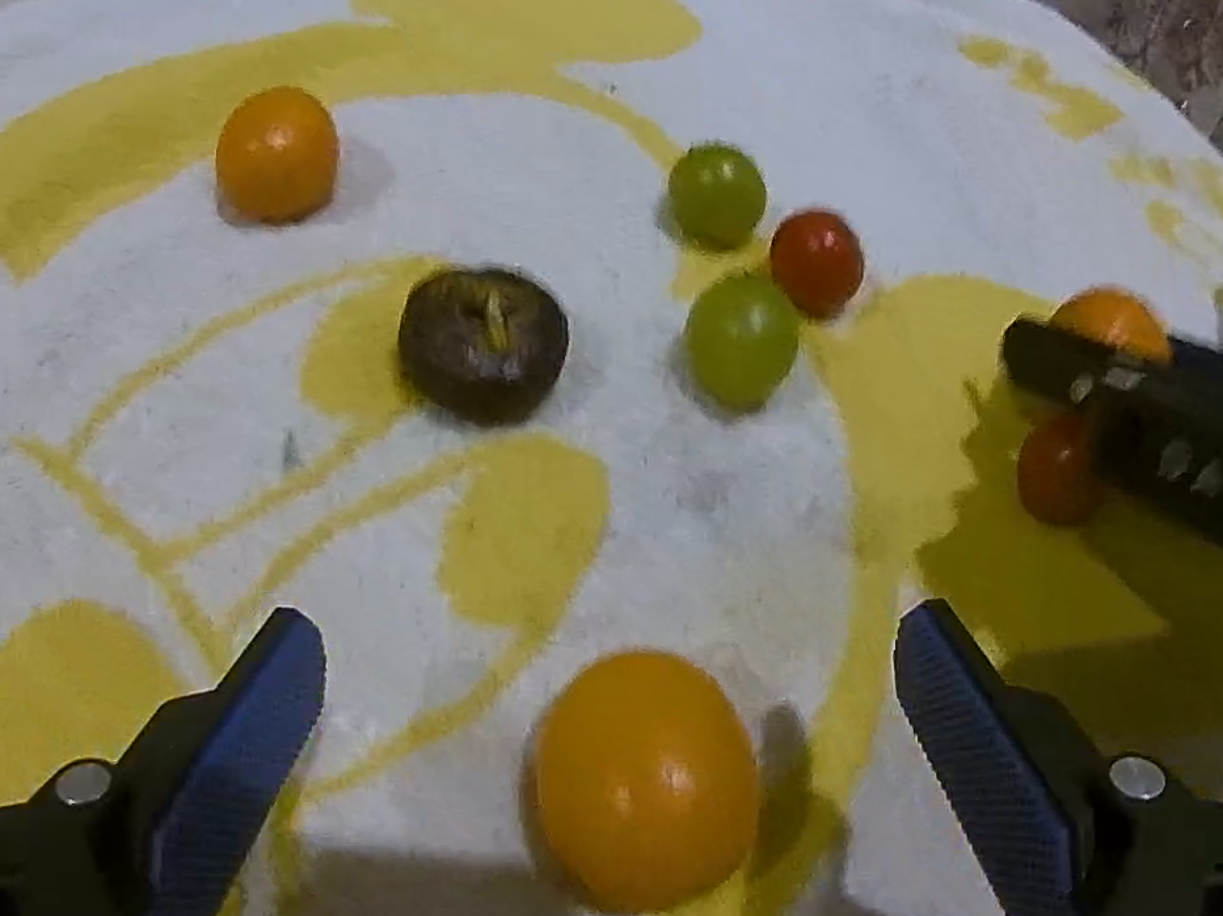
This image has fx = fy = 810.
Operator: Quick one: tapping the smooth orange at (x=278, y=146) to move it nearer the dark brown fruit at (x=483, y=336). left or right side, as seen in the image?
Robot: left
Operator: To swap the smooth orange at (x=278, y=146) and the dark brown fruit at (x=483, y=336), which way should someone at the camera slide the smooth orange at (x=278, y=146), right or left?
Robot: right
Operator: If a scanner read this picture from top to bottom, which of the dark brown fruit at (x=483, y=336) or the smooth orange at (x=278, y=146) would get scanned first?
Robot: the smooth orange
